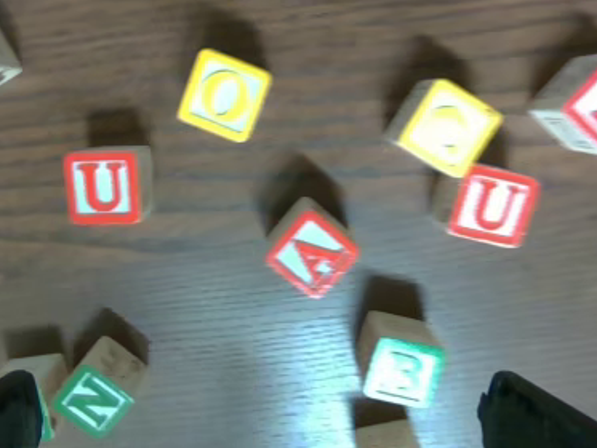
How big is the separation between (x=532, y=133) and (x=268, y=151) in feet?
0.395

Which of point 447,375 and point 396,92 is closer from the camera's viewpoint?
point 396,92

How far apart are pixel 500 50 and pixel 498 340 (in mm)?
139

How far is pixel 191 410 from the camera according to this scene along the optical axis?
270mm

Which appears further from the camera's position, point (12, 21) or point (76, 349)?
point (76, 349)

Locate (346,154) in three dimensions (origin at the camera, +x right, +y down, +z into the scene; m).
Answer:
(0.021, -0.032, 0.243)

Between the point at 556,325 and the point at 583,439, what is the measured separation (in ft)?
0.712

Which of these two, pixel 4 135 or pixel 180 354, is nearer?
pixel 4 135

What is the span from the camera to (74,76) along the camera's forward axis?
0.229 m

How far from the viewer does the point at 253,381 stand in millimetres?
268

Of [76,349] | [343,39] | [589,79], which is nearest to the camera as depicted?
[589,79]

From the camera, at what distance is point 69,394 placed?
23.2cm

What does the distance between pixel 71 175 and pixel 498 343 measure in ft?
0.713

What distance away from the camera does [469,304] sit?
26.2 cm

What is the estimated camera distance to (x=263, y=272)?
0.834 feet

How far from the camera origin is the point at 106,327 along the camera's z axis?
0.844ft

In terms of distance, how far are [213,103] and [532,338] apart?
0.634ft

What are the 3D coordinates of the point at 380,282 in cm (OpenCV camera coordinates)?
(3.9, 2.8, 25.8)

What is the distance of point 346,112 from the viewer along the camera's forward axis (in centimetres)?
23.8

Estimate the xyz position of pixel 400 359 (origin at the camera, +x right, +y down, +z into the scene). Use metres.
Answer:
(0.045, 0.060, 0.235)

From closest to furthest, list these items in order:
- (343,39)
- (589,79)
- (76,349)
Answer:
1. (589,79)
2. (343,39)
3. (76,349)

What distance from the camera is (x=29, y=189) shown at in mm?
240

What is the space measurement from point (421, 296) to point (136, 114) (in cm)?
16.2
